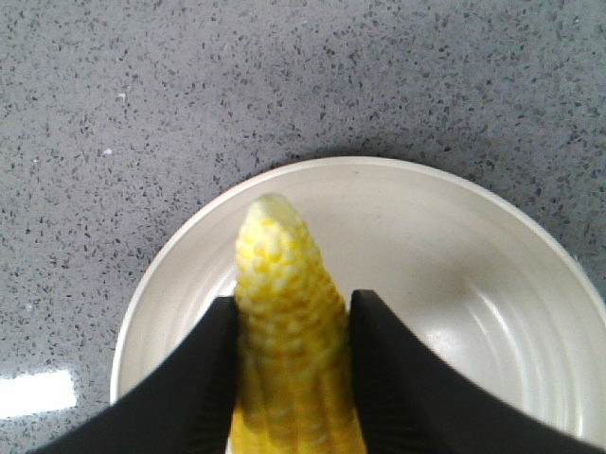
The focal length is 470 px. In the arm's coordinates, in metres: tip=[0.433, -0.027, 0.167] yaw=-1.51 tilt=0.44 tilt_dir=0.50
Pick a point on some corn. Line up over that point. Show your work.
Corn: pixel (295, 409)
Going straight down, the gripper lands at: (292, 323)
Offset right in the image ≈ 0.004 m
Offset up in the image ≈ -0.013 m
Image right, in the arm's axes = (cos(yaw), sin(yaw)) = (cos(-1.51), sin(-1.51)) = (0.061, -0.998)
Image up, in the arm's axes = (-sin(yaw), cos(yaw)) = (0.998, 0.061)
Move = offset right × image right + offset up × image up = 0.004 × (0.061, -0.998) + (-0.013) × (0.998, 0.061) = (-0.013, -0.005) m
Target = tip + move = (0.433, -0.027) + (-0.013, -0.005) = (0.420, -0.032) m
Length of the move = √((-0.013)² + (-0.005)²) = 0.014 m
Lined up already (within 0.02 m)? 0.014 < 0.02, so yes
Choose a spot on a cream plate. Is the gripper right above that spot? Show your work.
Cream plate: pixel (476, 278)
Going straight down, the gripper lands at: (292, 323)
Offset right in the image ≈ 0.061 m
Offset up in the image ≈ 0.004 m
Image right, in the arm's axes = (cos(yaw), sin(yaw)) = (cos(-1.51), sin(-1.51)) = (0.061, -0.998)
Image up, in the arm's axes = (-sin(yaw), cos(yaw)) = (0.998, 0.061)
Move = offset right × image right + offset up × image up = 0.061 × (0.061, -0.998) + 0.004 × (0.998, 0.061) = (0.008, -0.061) m
Target = tip + move = (0.433, -0.027) + (0.008, -0.061) = (0.441, -0.088) m
Length of the move = √(0.008² + (-0.061)²) = 0.062 m
Lined up (within 0.02 m)? 0.062 ≥ 0.02, so no
